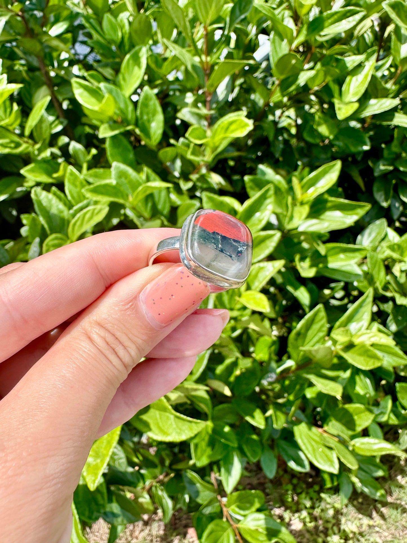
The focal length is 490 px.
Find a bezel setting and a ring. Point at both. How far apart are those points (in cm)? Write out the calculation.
Bezel setting: pixel (200, 267), depth ≈ 11.4 cm
Ring: pixel (211, 248), depth ≈ 11.5 cm
Gap in the image plane ≈ 0.5 cm
Depth gap = 11.5 - 11.4 = 0.1 cm
Total distance = √(gap in the image plane² + depth gap²) = √(0.5² + 0.1²) = 0.5 cm
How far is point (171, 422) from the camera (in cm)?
15.8
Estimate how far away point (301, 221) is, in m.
0.167
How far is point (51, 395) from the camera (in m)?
0.116
